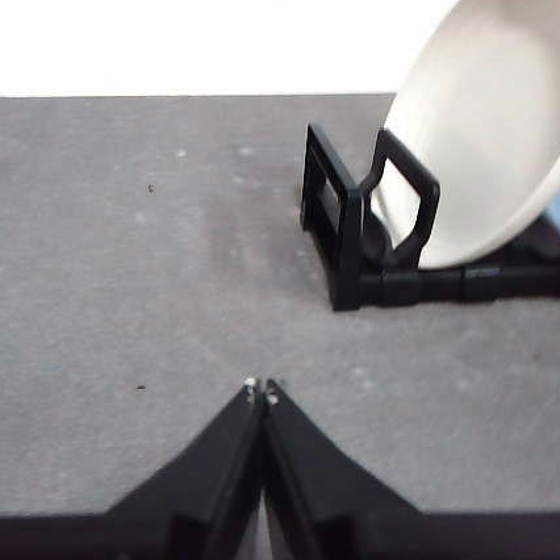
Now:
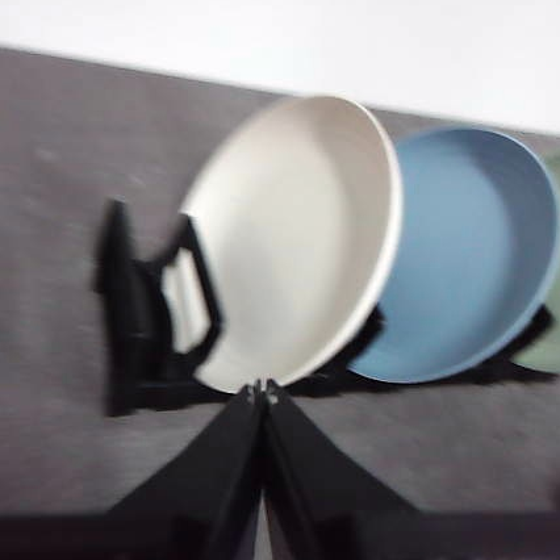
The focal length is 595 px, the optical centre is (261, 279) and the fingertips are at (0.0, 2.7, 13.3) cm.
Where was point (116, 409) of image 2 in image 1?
[340, 305]
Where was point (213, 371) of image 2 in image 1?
[435, 259]
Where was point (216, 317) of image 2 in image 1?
[426, 187]
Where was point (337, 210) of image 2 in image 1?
[546, 66]
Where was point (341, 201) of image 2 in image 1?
[546, 60]
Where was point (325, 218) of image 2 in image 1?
[534, 80]
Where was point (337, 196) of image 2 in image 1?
[541, 58]
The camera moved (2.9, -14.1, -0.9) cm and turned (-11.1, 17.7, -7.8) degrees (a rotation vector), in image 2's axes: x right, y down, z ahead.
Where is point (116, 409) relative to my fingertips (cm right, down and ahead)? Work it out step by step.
Match in image 1: (340, 305)
Lens distortion: small
Corrected for the turn = (340, 305) rotated by (11.1, -17.7, 7.8) degrees = (158, 186)
Disparity in y = 186 - 409 = -223 px
Pixels from centre = 186 - 279 = -93 px
Depth = (focal length * move down - pixels from centre * move ahead) / disparity = (595 * (-14.1) - (-93) * (-0.9)) / (-223) = (-8389.5 - 83.7) / (-223) = -8473.2 / (-223) = 38.0 cm
Right of the camera = (x - centre x) * depth / focal length = (116 - 261) * 38.0 / 595 = -9.3 cm
Down from the camera = (y - centre y) * depth / focal length = (409 - 279) * 38.0 / 595 = 8.3 cm
From the fingertips = (right, down, depth) - fingertips = (-9.3, 8.3, 38.0) - (0.0, 2.7, 13.3) = (-9.3, 5.6, 24.7) cm
Between the fingers? no
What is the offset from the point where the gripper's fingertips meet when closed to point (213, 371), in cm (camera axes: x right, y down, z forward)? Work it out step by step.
Match in image 1: (435, 259)
Lens distortion: small
Corrected for the turn = (435, 259) rotated by (11.1, -17.7, 7.8) degrees = (257, 155)
Disparity in y = 155 - 371 = -216 px
Pixels from centre = 155 - 279 = -124 px
Depth = (focal length * move down - pixels from centre * move ahead) / disparity = (595 * (-14.1) - (-124) * (-0.9)) / (-216) = (-8389.5 - 111.6) / (-216) = -8501.1 / (-216) = 39.4 cm
Right of the camera = (x - centre x) * depth / focal length = (213 - 261) * 39.4 / 595 = -3.2 cm
Down from the camera = (y - centre y) * depth / focal length = (371 - 279) * 39.4 / 595 = 6.1 cm
From the fingertips = (right, down, depth) - fingertips = (-3.2, 6.1, 39.4) - (0.0, 2.7, 13.3) = (-3.2, 3.4, 26.1) cm
Between the fingers? no
